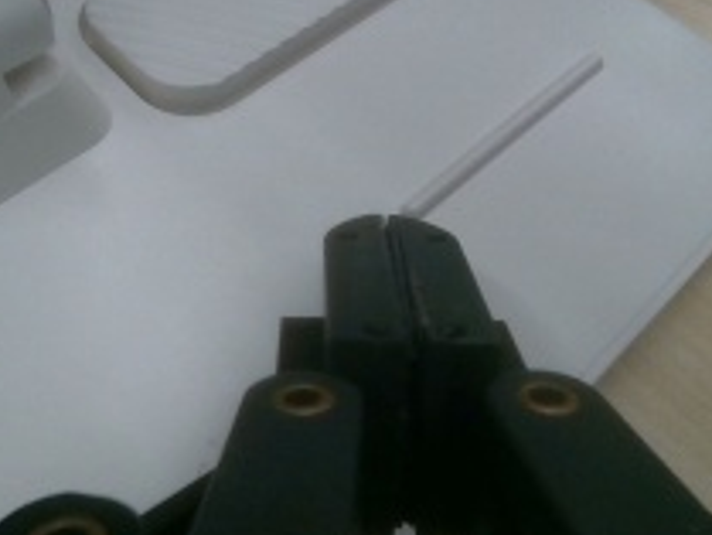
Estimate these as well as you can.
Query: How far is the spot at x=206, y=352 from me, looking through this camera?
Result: Around 11.0cm.
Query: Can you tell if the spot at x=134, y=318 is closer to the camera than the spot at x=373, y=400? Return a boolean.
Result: False
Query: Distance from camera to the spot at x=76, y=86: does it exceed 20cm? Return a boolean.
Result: False
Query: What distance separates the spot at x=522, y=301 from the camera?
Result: Around 12.0cm.
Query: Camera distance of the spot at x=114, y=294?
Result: Around 11.3cm.
